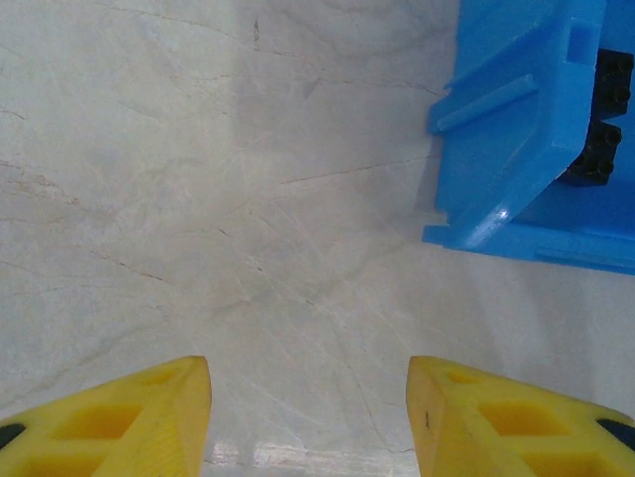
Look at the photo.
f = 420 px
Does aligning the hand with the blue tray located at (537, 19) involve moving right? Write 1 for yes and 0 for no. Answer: 1
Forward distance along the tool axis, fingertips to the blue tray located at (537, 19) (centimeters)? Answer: Something like 8.4 centimeters.
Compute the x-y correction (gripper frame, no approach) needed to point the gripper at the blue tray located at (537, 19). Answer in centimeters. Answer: Go 7.6 centimeters to the right and 7.1 centimeters up.
